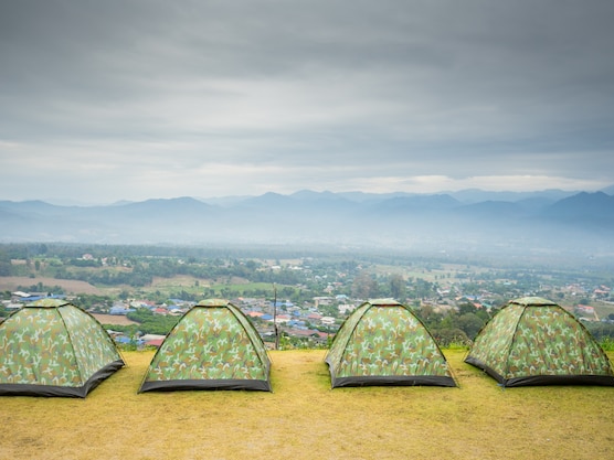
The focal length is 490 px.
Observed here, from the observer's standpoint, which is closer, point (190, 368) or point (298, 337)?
point (190, 368)

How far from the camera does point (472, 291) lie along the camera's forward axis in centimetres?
6655

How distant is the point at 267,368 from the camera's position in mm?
10346

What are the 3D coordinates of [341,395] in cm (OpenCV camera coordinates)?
(67, 322, 955)

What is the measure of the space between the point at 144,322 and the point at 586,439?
24048 mm

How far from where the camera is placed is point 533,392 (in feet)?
32.0

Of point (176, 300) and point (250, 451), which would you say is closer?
point (250, 451)

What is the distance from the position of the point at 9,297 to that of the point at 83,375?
1455 inches

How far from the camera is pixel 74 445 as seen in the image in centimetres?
708

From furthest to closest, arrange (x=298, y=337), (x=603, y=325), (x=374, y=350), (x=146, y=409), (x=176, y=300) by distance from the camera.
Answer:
(x=176, y=300)
(x=603, y=325)
(x=298, y=337)
(x=374, y=350)
(x=146, y=409)

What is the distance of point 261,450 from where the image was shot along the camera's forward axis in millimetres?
7068

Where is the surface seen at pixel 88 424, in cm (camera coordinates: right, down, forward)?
(-354, 316, 787)

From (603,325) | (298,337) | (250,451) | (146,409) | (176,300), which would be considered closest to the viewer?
(250,451)

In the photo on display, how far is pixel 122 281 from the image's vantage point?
225ft

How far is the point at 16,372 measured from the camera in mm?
9014

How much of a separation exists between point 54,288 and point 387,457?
58.6 m

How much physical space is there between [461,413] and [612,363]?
19.6 ft

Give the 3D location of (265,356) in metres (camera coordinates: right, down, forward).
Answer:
(-0.93, 2.84, 10.91)

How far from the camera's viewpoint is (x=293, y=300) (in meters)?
48.9

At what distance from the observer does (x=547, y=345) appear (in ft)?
33.7

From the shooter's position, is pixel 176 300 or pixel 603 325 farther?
pixel 176 300

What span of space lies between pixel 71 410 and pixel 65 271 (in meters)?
73.3

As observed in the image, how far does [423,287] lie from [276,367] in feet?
201
